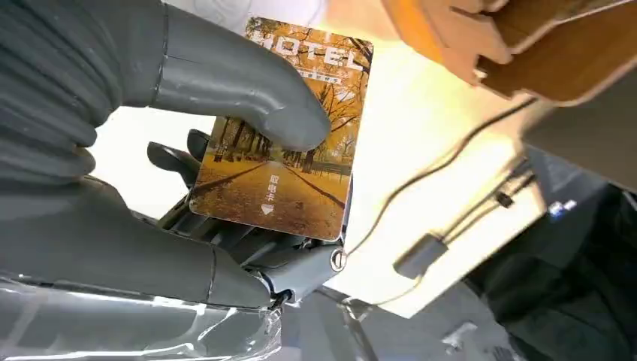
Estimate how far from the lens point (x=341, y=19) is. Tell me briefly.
Approximately 22.5 cm.
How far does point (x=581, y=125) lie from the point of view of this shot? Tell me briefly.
About 31.0 cm from the camera.
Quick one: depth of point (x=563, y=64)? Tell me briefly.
About 14.9 cm from the camera.
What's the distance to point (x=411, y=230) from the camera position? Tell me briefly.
The camera is 40.9 cm from point (x=411, y=230).
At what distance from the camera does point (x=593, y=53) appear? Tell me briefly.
Its depth is about 14.2 cm.
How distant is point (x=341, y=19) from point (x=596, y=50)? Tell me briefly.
It's about 14.6 cm.
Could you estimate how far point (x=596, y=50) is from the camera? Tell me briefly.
The camera is 14.2 cm from point (x=596, y=50).
